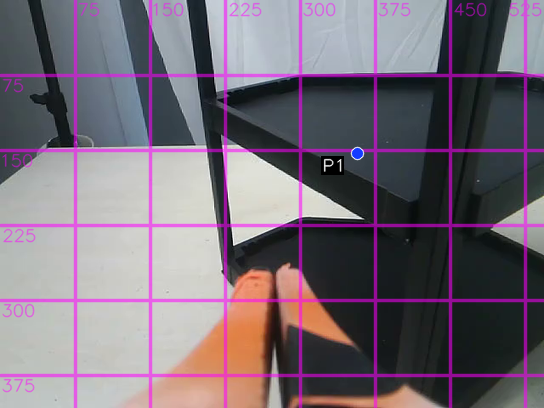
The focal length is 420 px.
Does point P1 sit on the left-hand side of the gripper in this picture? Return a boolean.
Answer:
False
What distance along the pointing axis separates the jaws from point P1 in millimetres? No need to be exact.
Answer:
136 millimeters.
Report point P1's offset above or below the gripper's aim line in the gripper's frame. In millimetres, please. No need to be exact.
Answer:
Up 3 millimeters.
